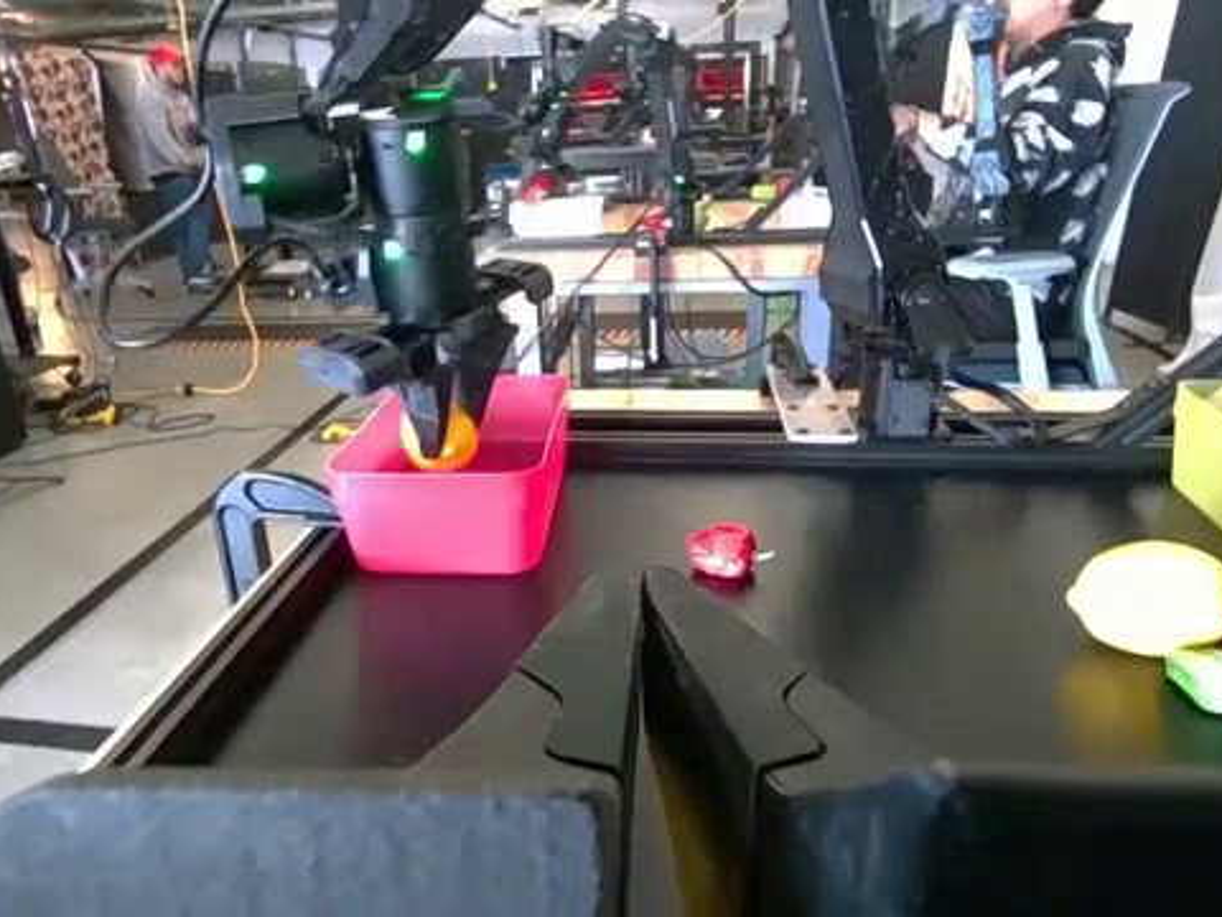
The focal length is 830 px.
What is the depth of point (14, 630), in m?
2.000
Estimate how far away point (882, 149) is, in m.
0.516
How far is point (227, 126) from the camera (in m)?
0.411
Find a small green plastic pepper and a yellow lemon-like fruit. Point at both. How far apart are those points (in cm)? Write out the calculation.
Small green plastic pepper: at (1220, 676), depth ≈ 34.1 cm
Yellow lemon-like fruit: at (1159, 599), depth ≈ 36.9 cm
Gap in the image plane ≈ 2.8 cm
Depth gap = 36.9 − 34.1 = 2.8 cm
Total distance = √(gap in the image plane² + depth gap²) = √(2.8² + 2.8²) = 4.0 cm
